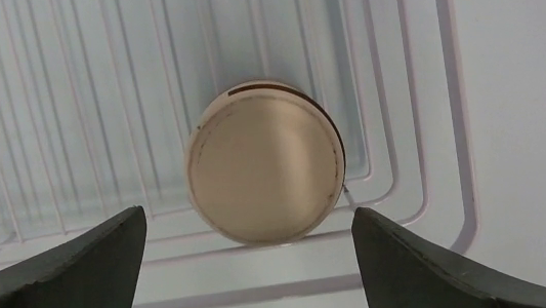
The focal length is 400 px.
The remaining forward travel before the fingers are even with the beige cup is 2.2 centimetres.
